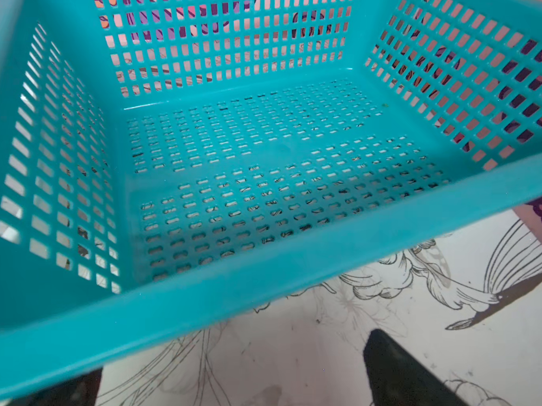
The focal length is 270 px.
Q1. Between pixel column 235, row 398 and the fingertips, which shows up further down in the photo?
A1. pixel column 235, row 398

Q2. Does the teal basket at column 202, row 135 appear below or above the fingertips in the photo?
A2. above

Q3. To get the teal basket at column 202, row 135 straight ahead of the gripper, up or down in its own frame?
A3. up

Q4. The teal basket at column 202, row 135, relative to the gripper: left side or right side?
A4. left

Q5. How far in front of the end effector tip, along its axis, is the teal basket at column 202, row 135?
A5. around 18.3 centimeters

